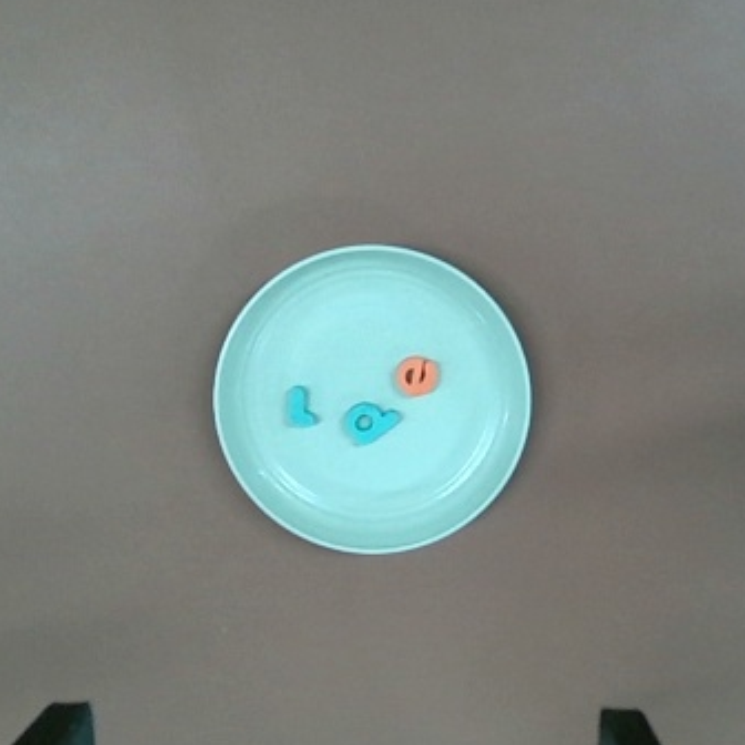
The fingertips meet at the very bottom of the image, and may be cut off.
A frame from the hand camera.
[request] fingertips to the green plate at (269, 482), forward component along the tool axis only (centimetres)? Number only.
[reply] 40.1
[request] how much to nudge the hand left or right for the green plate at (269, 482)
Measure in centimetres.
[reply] left 7.9
